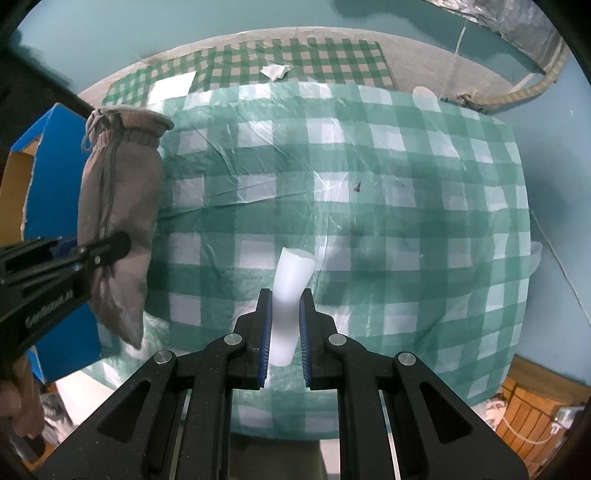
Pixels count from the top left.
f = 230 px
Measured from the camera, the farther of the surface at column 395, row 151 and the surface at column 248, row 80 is the surface at column 248, row 80.
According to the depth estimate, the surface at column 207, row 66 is 57.9 cm from the camera.
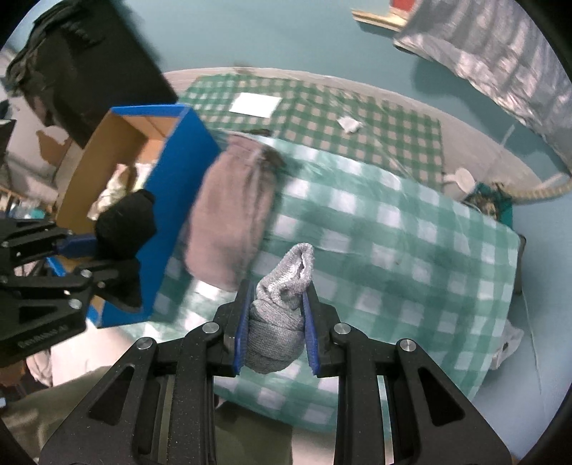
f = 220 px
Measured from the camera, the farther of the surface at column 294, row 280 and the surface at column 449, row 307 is the surface at column 449, row 307.
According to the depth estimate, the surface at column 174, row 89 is 104.5 cm from the camera.
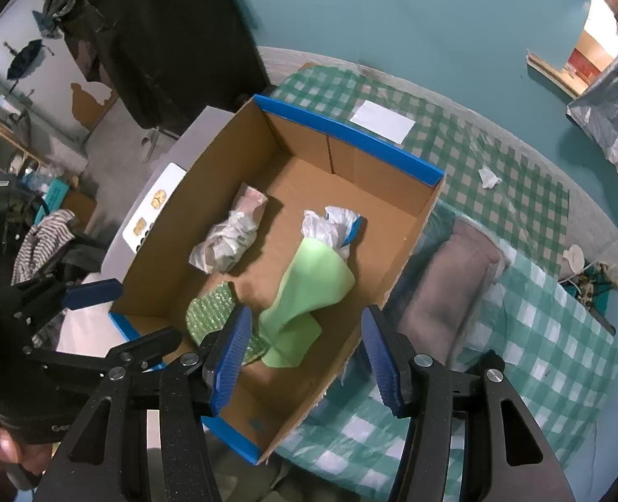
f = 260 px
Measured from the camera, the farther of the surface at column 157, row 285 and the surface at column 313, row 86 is the surface at column 313, row 86.
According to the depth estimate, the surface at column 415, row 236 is 20.5 cm from the camera.
